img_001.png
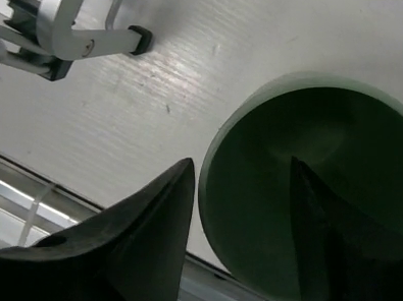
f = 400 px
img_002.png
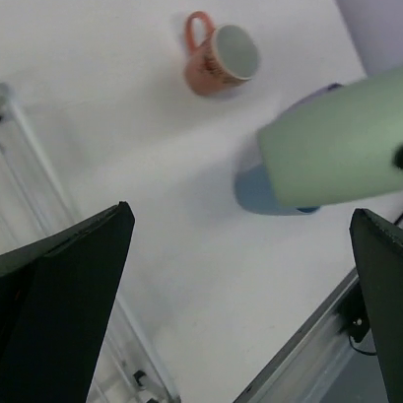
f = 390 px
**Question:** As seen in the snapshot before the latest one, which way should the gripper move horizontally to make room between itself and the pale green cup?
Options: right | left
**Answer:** left

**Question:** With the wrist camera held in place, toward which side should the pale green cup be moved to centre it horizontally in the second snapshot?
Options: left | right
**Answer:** left

